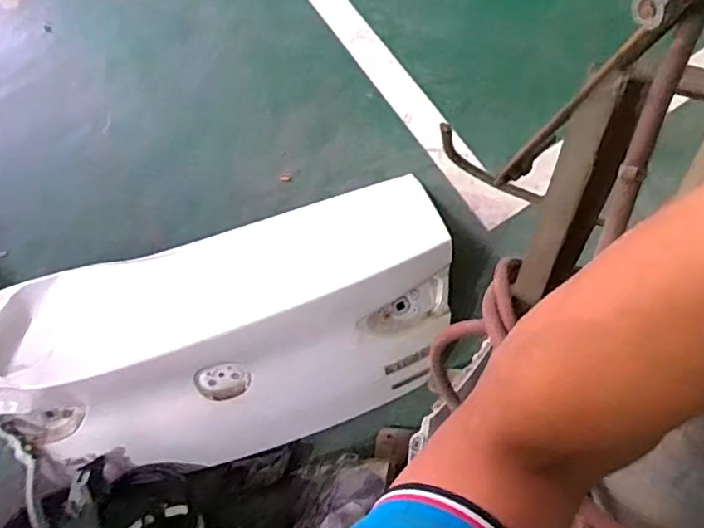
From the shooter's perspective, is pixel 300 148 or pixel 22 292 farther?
pixel 300 148

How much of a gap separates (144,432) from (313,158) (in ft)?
2.952

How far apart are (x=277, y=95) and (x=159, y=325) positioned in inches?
30.61

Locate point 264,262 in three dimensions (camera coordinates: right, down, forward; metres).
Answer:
(-0.223, -0.003, 1.540)

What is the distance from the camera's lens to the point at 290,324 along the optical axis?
1.329m

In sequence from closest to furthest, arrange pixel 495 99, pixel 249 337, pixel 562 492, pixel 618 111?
pixel 562 492, pixel 618 111, pixel 249 337, pixel 495 99

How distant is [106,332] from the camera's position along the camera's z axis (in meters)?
1.389

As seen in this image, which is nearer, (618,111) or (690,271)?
(690,271)

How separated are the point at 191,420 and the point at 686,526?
3.685 ft

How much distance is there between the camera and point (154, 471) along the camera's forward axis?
1391mm

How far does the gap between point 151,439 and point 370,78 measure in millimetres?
1153

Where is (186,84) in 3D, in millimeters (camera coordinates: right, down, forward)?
(-499, -543, 1834)

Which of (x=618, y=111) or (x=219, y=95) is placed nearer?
(x=618, y=111)

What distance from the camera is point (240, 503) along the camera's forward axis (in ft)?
4.559

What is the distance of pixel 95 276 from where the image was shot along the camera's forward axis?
145.7 cm

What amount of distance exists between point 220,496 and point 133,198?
0.869m

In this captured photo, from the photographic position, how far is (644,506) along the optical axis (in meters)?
0.462

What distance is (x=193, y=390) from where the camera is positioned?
1344mm

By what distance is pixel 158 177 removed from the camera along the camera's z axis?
1.765m

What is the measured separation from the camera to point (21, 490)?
1391 mm

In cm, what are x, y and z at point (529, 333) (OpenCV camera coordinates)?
(8.3, 3.2, 27.6)

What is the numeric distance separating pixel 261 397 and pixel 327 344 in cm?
20.0

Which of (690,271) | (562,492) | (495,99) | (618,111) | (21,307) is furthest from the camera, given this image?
(495,99)
